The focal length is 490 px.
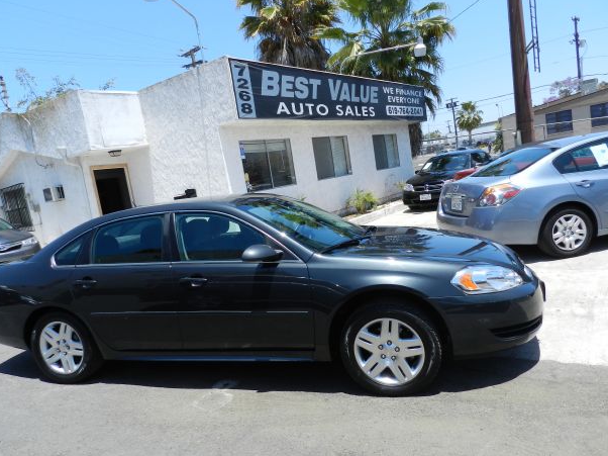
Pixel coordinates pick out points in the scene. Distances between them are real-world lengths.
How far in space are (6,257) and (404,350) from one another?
9.29m

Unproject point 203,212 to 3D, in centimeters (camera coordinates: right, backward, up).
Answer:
(-79, -390, 12)

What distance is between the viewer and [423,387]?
330cm

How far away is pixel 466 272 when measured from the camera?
10.8 ft

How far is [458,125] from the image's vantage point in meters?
59.0

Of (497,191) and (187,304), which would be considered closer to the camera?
(187,304)

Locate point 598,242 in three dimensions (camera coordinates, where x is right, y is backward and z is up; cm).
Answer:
(394, -664, -19)

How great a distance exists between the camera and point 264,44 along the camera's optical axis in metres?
20.6

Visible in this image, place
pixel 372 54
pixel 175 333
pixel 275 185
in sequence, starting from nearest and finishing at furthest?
pixel 175 333 → pixel 275 185 → pixel 372 54

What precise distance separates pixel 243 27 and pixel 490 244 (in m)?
19.1

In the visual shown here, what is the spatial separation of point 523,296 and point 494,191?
122 inches

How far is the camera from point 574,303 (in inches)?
184

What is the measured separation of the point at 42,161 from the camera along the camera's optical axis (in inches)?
505

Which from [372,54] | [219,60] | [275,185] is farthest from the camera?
[372,54]

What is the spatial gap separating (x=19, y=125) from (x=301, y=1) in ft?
39.7

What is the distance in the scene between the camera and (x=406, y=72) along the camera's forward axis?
20169 millimetres

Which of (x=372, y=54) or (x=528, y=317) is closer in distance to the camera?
(x=528, y=317)

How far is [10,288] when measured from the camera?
14.3ft

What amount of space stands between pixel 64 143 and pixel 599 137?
1069cm

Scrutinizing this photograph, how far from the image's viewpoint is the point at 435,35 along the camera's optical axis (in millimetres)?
19760

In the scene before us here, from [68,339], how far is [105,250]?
33.2 inches

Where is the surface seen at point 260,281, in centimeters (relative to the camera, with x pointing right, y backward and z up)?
(-31, -353, -38)

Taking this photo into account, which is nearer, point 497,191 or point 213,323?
point 213,323
